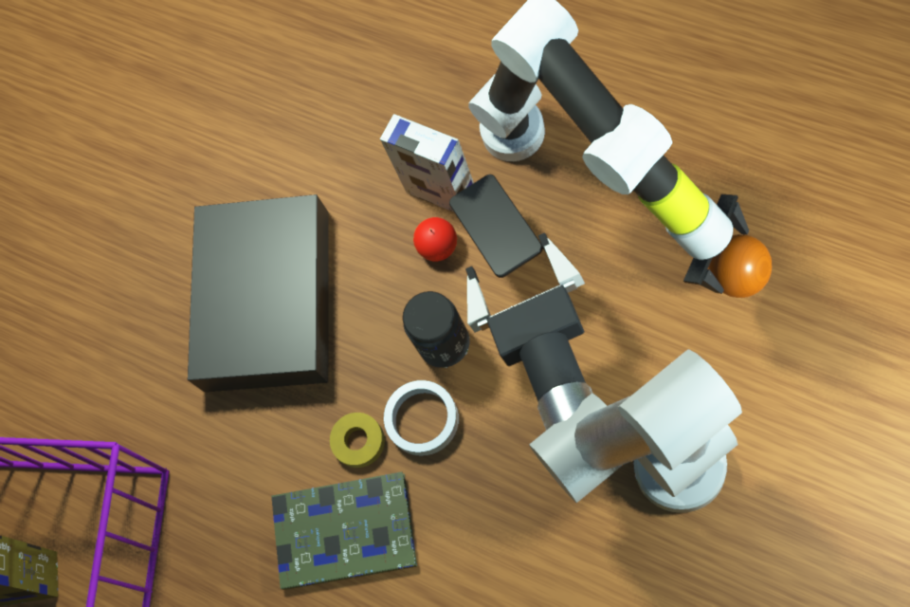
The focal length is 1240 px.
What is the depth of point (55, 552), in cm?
169.5
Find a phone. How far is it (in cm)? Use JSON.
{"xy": [496, 226], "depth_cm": 162.9}
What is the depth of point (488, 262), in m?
1.608
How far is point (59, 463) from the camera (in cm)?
169.3
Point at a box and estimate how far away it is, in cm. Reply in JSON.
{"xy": [260, 294], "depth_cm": 170.4}
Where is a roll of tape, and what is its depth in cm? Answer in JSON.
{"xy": [344, 432], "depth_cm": 167.0}
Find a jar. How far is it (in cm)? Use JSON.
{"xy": [435, 329], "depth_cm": 158.5}
